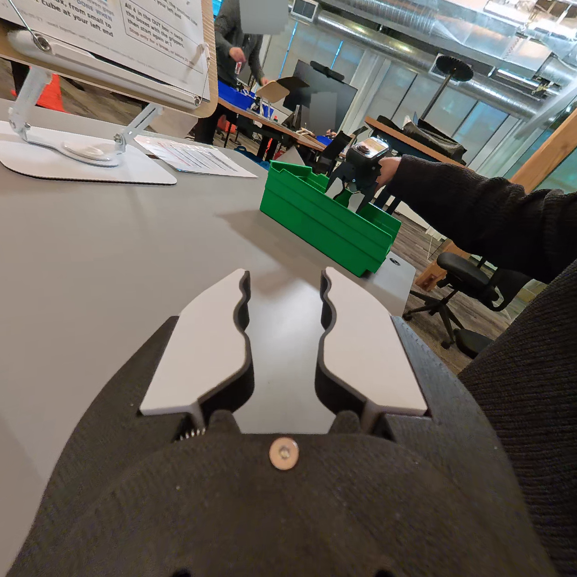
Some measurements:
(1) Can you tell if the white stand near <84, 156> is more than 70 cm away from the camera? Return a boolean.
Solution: False
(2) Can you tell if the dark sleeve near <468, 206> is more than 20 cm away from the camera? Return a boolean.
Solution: True
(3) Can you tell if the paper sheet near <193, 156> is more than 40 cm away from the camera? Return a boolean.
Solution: True
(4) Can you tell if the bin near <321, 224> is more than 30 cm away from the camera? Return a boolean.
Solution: True
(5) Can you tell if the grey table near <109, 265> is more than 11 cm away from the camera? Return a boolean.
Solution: True
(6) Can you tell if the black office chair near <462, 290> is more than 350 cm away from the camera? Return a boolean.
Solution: False
